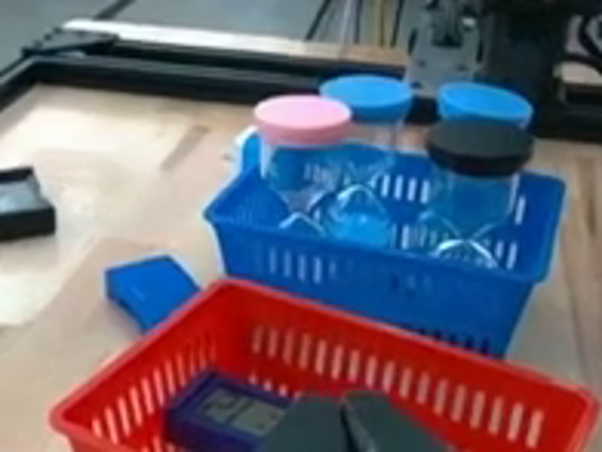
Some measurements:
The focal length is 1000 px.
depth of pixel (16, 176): 58 centimeters
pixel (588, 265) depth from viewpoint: 55 centimeters
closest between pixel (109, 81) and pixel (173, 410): pixel (173, 410)
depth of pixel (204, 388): 37 centimeters
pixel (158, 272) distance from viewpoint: 49 centimeters
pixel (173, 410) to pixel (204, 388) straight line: 2 centimeters
